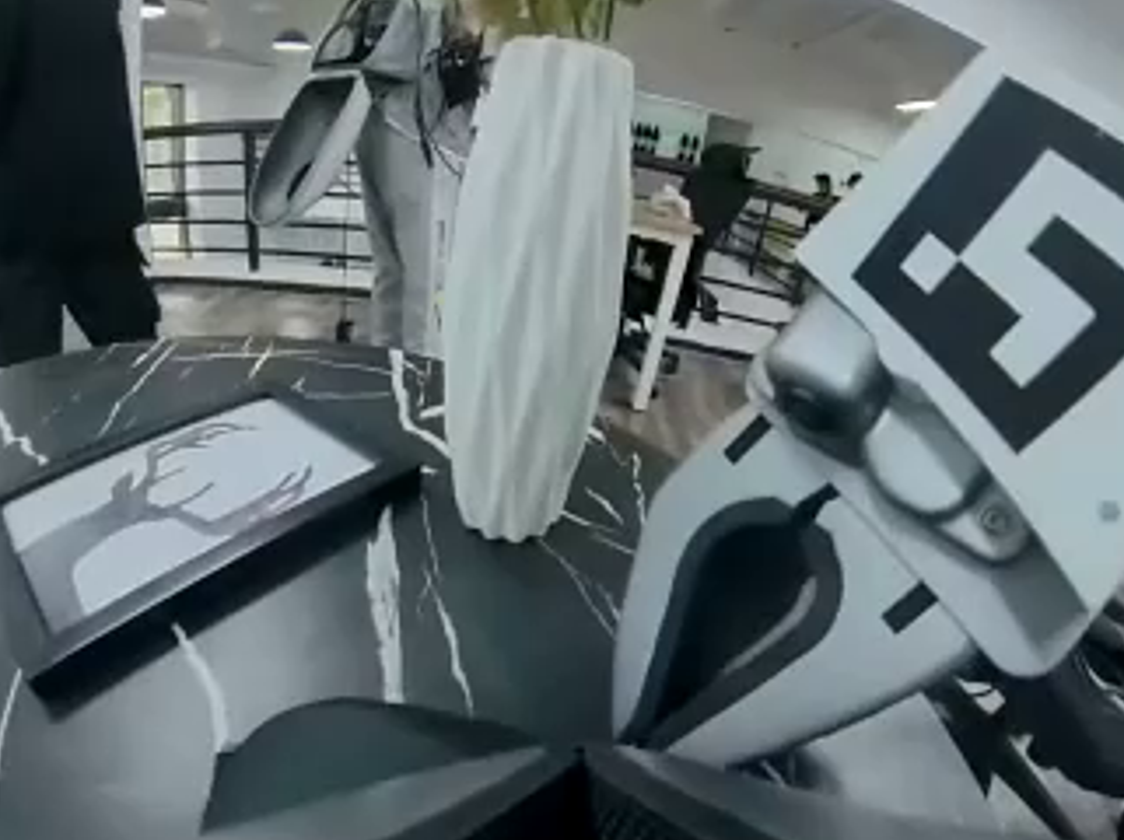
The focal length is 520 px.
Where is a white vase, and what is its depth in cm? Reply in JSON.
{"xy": [537, 253], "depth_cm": 17.5}
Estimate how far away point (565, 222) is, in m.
0.17
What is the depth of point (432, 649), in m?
0.20
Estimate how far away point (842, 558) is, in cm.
12.2
